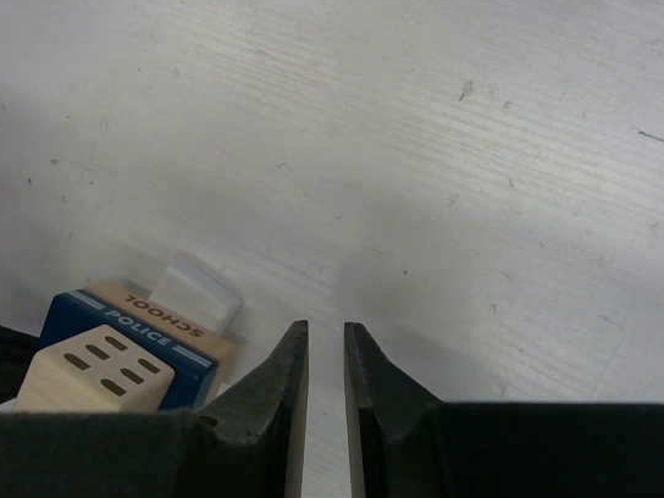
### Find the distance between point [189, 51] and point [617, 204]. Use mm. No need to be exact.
163 millimeters

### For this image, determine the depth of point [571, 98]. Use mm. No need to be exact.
159 millimeters

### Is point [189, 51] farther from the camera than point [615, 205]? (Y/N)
Y

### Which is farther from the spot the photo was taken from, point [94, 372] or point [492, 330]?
Point [492, 330]

